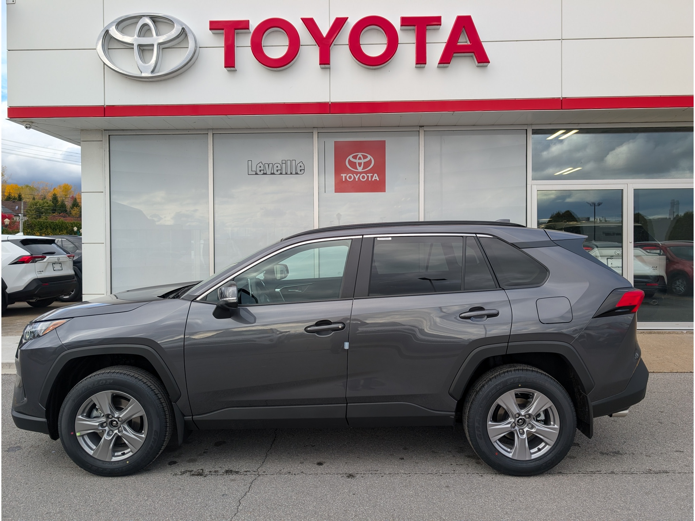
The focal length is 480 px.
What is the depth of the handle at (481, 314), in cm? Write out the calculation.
Edge pixels: (459, 314), (498, 313)
Physical size ~ 25.9 cm
Apparent size = sqrt((498 - 459)**2 + (314 - 313)**2) = 39 px
Distance = focal length * physical size / apparent size = 480 * 25.9 / 39 = 318.8 cm
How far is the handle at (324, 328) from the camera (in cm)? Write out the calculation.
Edge pixels: (304, 329), (345, 325)
Physical size ~ 26.9 cm
Apparent size = sqrt((345 - 304)**2 + (329 - 325)**2) = 41 px
Distance = focal length * physical size / apparent size = 480 * 26.9 / 41 = 314.9 cm
